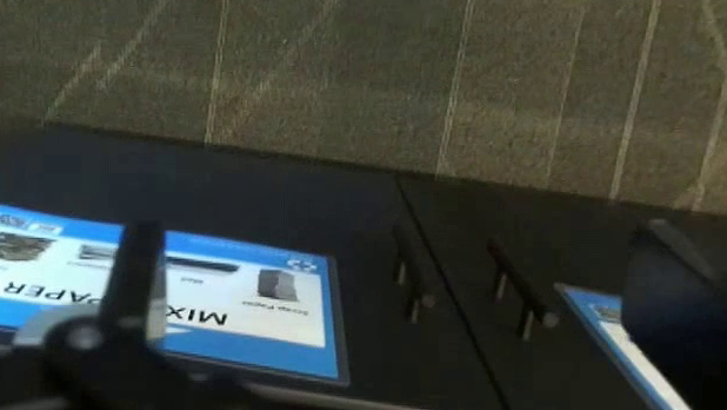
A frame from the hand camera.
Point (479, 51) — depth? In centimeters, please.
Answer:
Roughly 105.7 centimeters.
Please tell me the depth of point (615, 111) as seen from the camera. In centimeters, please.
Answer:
Roughly 109.1 centimeters.
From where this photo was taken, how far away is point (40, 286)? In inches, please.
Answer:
Roughly 22.0 inches.
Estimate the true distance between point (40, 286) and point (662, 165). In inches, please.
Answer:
Roughly 31.7 inches.
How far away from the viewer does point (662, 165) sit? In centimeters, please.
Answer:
Roughly 111.5 centimeters.
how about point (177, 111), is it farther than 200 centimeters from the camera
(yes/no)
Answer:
No.
